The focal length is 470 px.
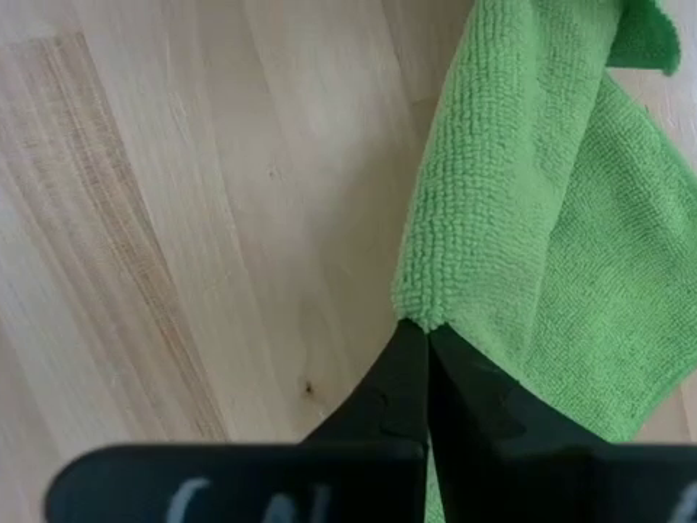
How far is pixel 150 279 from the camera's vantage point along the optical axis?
0.497ft

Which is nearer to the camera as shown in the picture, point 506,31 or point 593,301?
point 506,31

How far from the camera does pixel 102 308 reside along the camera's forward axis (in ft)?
0.49

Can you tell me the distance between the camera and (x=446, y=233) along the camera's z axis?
0.366 ft

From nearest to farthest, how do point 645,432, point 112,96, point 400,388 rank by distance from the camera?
point 400,388
point 112,96
point 645,432

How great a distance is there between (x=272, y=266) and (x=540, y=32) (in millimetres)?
114

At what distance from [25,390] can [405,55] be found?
16.0 centimetres

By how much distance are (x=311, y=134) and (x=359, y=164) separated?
0.062ft

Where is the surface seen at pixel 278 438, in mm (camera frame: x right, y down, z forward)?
(-24, 60, 163)

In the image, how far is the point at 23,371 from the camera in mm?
145

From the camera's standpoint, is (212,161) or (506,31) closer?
(506,31)

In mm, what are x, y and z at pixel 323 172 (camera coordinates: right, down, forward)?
(-8, -30, 162)

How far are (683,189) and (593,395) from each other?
89 millimetres

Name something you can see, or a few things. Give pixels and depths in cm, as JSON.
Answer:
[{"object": "towel", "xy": [424, 313], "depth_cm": 10.0}]

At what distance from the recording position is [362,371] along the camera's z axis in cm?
16.9

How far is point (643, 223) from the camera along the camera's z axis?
6.90 inches

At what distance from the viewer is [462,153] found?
0.12m

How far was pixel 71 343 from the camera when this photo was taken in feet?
0.48
